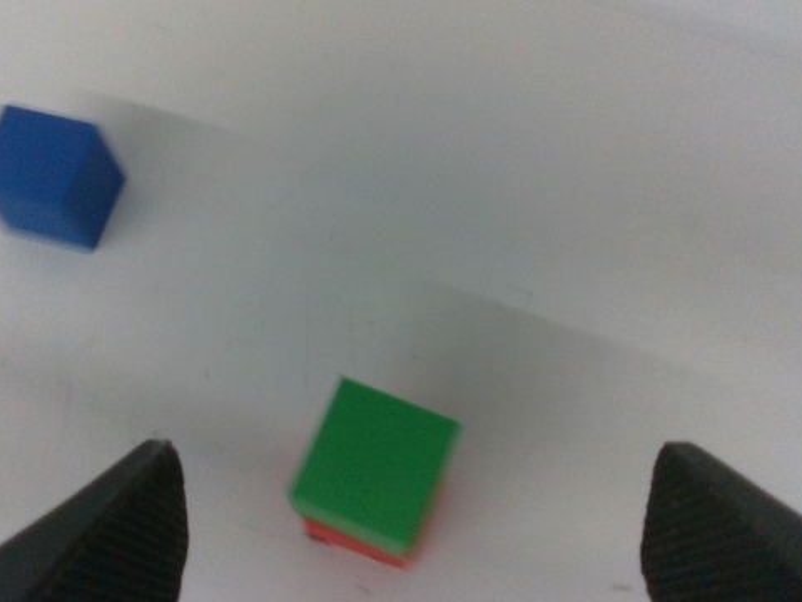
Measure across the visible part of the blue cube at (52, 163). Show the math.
Real size ≈ 6.6 cm
Opposite edges: (24, 231), (71, 118)
Apparent size = √((71 − 24)² + (231 − 118)²) = 122 px
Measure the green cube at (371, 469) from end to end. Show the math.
Real size ≈ 5.2 cm
Opposite edges: (346, 534), (399, 401)
Apparent size = √((399 − 346)² + (534 − 401)²) = 143 px
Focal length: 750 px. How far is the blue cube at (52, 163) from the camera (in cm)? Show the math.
Distance = focal length × real size / apparent size = 750 × 6.6 / 122 = 40.6 cm
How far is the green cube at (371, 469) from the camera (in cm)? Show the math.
Distance = focal length × real size / apparent size = 750 × 5.2 / 143 = 27.3 cm
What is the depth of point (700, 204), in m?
0.450
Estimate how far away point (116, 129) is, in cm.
44.3
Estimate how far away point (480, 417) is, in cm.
38.9
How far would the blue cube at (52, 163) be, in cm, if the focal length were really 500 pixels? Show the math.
Distance = focal length × real size / apparent size = 500 × 6.6 / 122 = 27.0 cm
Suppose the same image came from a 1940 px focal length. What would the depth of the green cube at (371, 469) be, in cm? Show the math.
Distance = focal length × real size / apparent size = 1940 × 5.2 / 143 = 70.5 cm
